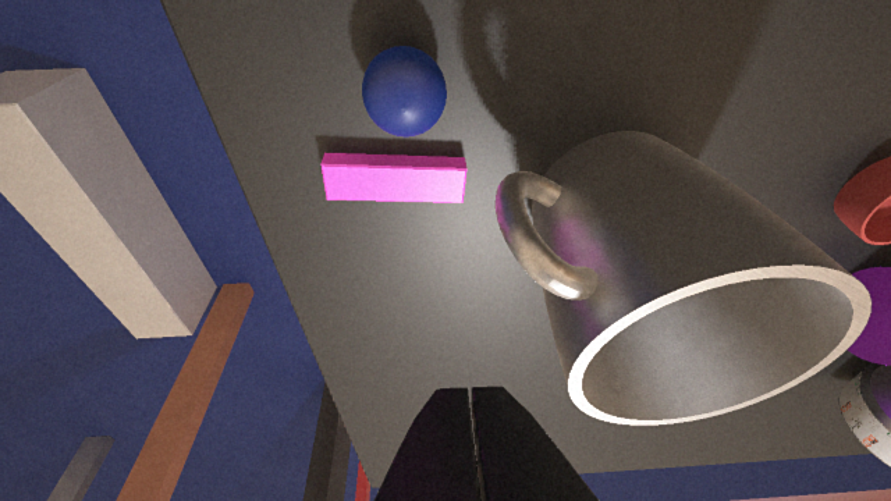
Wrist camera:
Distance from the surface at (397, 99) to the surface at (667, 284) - 9 centimeters
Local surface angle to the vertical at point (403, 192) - 89°
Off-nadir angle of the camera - 42°
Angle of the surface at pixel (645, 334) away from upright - 4°
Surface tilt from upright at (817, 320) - 1°
